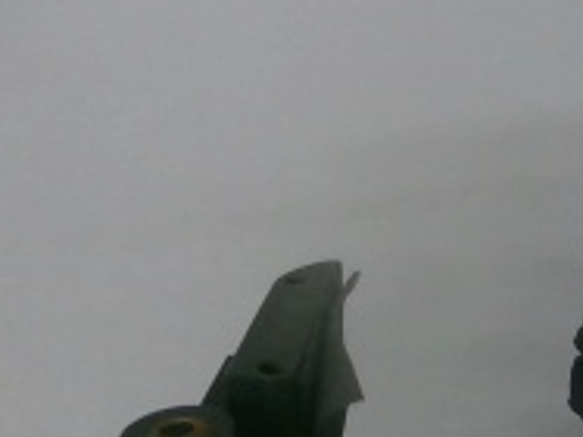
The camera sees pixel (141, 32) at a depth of 24.5 centimetres.
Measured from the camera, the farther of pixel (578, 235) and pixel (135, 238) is pixel (135, 238).
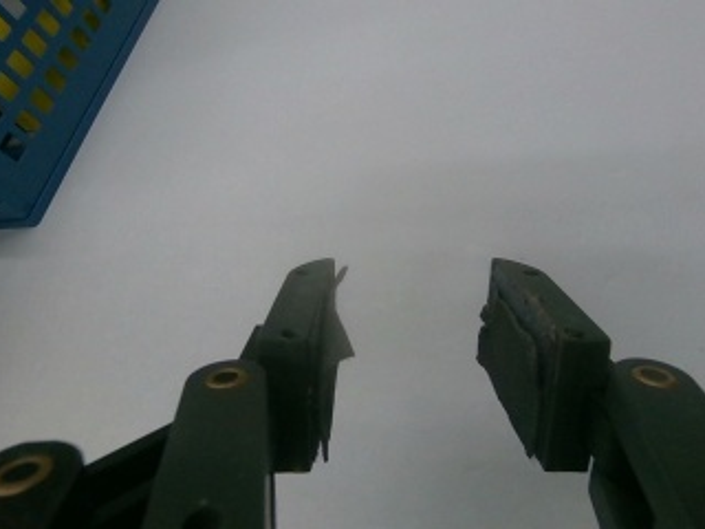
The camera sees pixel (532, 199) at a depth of 17.7 centimetres.
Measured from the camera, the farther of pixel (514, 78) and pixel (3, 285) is pixel (3, 285).
